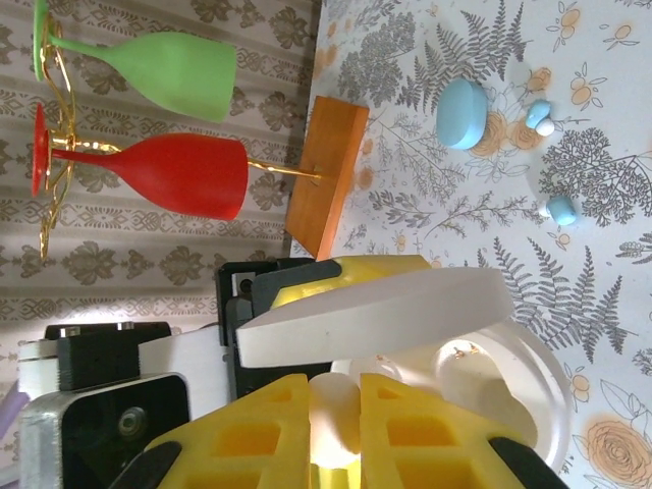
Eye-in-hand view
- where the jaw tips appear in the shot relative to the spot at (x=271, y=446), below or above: above
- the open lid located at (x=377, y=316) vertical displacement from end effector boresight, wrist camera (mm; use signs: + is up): 20
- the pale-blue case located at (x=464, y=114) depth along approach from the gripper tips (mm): 281
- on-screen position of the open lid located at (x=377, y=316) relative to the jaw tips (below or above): above
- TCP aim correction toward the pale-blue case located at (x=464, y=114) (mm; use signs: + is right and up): (116, 29)
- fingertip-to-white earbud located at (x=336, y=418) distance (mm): 8
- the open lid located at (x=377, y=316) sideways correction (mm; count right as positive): 10
